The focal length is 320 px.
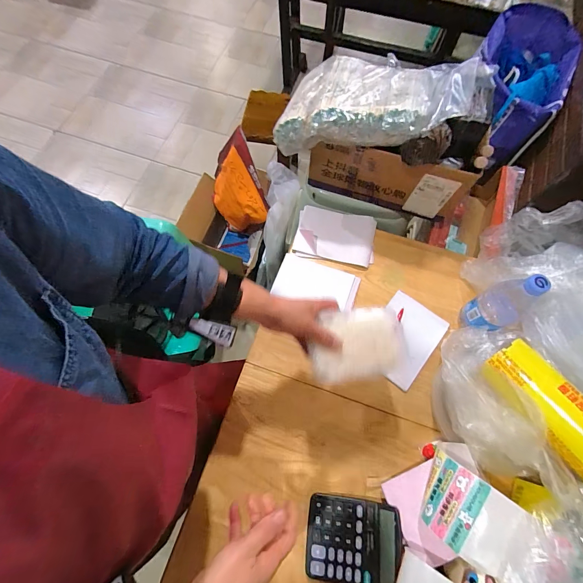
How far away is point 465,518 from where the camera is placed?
1.446 ft

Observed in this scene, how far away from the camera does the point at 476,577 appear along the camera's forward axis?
0.426 m

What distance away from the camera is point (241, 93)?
198.0 cm

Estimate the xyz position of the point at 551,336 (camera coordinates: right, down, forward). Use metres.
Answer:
(0.426, 0.075, 0.522)

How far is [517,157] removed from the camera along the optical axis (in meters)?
1.032

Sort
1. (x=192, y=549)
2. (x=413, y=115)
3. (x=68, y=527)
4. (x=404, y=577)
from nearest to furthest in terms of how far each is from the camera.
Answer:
(x=68, y=527), (x=404, y=577), (x=192, y=549), (x=413, y=115)

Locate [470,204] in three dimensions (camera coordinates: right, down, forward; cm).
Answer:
(59.5, -28.8, 105.7)

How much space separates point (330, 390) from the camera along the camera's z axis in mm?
613

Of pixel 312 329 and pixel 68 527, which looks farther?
pixel 312 329

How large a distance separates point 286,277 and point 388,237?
0.259 meters

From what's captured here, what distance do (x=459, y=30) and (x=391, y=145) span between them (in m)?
1.440

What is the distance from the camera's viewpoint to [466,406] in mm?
476

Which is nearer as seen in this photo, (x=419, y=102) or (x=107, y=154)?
(x=419, y=102)

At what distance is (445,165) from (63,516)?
727mm

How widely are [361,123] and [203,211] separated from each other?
928mm

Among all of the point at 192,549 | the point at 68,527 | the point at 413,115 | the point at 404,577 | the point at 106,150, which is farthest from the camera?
the point at 106,150

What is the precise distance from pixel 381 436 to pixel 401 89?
66.0 centimetres

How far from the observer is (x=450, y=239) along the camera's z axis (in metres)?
0.801

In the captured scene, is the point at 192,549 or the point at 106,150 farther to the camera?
the point at 106,150

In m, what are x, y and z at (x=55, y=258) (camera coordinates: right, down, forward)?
(-0.176, -0.025, 0.237)

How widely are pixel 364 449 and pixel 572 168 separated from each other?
0.878 m

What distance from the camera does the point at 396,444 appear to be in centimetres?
58.0

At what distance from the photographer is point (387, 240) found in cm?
73.8
